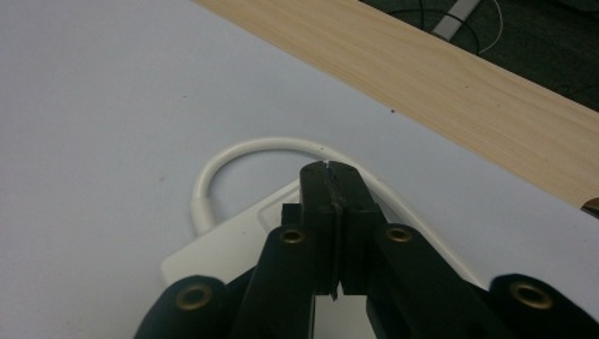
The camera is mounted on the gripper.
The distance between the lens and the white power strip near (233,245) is 12.1 cm.
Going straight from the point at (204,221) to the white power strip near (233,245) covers 2.7 cm.
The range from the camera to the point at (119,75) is 18.9 cm.
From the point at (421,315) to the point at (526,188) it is 14.9 cm.
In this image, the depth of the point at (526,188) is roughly 16.1 cm.
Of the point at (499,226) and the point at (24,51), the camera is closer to the point at (499,226).
